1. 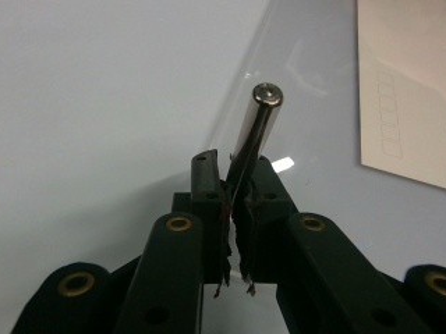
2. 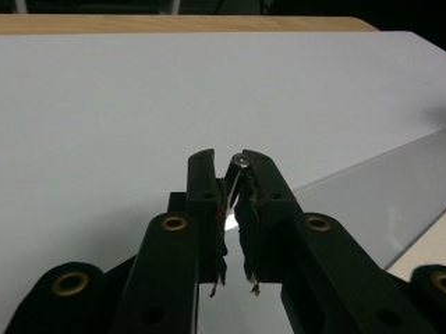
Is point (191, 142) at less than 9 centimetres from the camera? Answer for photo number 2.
No.
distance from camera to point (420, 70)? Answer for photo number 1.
Roughly 19.1 centimetres.
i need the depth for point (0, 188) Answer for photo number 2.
Roughly 13.2 centimetres.
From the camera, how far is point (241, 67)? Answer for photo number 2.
Roughly 28.2 centimetres.
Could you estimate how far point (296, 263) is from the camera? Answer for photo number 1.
Roughly 6.7 centimetres.
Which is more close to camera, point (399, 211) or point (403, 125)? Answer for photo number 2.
Point (399, 211).
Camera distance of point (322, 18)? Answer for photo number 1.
Roughly 20.8 centimetres.
